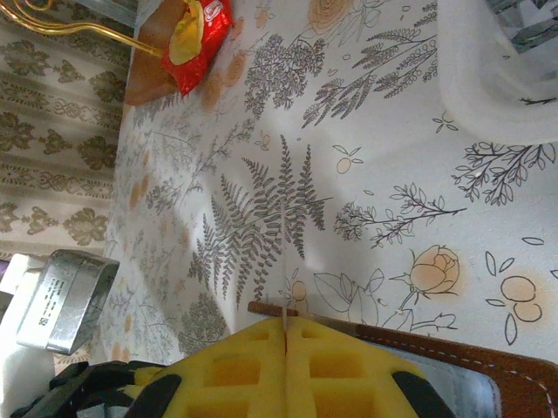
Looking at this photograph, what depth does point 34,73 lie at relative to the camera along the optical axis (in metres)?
0.601

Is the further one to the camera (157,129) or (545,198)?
(157,129)

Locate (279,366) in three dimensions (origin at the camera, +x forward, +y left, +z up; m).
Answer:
(0.067, 0.000, -0.031)

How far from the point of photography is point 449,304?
0.115 m

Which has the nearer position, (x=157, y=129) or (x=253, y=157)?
(x=253, y=157)

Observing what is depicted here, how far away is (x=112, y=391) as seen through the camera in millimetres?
156

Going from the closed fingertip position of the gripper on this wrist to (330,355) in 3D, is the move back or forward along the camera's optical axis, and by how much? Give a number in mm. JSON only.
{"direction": "back", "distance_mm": 22}

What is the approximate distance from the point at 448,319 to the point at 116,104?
0.726 m

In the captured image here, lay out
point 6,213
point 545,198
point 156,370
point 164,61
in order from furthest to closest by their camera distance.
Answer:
point 6,213, point 164,61, point 156,370, point 545,198

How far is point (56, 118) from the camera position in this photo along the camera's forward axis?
0.608 meters

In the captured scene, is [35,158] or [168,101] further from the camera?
[35,158]

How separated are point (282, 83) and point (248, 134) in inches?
1.72

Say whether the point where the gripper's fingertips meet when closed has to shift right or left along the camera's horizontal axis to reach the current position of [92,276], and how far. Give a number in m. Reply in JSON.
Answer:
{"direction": "left", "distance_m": 0.085}

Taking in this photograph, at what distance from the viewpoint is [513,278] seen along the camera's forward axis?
0.101 meters

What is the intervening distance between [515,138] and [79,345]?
0.180 m

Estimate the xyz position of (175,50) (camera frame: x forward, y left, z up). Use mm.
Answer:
(311, 98, 146)

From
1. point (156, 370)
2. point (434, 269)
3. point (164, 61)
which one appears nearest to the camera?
point (434, 269)

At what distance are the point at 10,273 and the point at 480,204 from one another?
209mm

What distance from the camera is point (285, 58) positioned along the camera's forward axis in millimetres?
219

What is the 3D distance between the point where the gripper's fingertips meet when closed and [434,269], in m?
0.062

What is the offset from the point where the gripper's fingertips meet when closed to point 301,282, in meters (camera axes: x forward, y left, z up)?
(0.081, -0.009, -0.002)

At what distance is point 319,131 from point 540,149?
101mm

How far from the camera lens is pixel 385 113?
14.9cm

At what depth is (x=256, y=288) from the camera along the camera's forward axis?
0.203m

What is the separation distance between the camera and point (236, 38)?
28.1 centimetres

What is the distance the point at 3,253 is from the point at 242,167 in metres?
0.512

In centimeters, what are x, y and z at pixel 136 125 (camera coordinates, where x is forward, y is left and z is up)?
(50.9, 21.8, 12.5)
